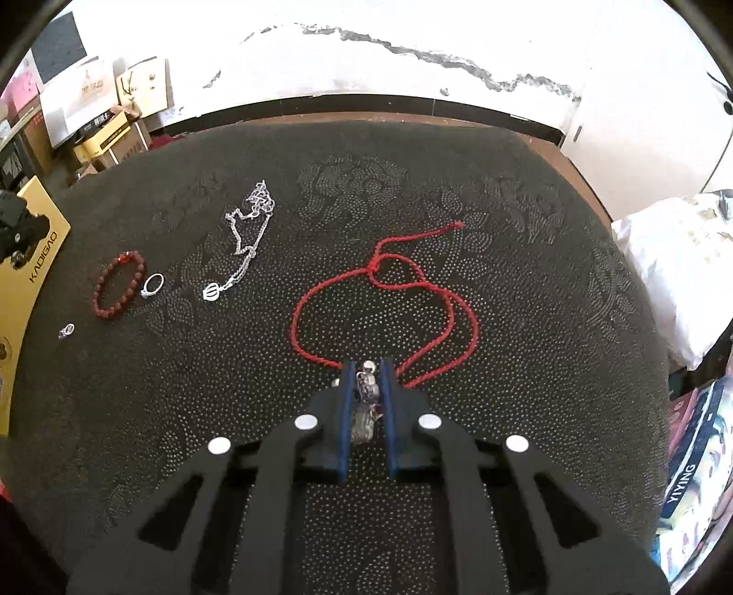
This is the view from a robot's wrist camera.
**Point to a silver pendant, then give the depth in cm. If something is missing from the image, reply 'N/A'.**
column 365, row 403, 11.3 centimeters

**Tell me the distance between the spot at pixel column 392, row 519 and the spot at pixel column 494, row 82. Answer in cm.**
162.2 centimeters

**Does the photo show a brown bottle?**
no

